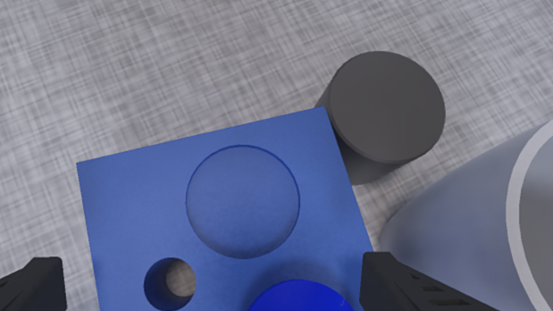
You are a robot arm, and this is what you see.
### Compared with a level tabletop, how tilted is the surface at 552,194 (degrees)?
83

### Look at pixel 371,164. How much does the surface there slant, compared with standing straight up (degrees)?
0

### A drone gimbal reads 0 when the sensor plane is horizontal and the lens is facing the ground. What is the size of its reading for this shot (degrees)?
17

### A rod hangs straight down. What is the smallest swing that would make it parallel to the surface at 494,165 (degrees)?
2

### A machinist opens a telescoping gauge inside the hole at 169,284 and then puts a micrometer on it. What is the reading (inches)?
0.8

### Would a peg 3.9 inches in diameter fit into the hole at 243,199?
no

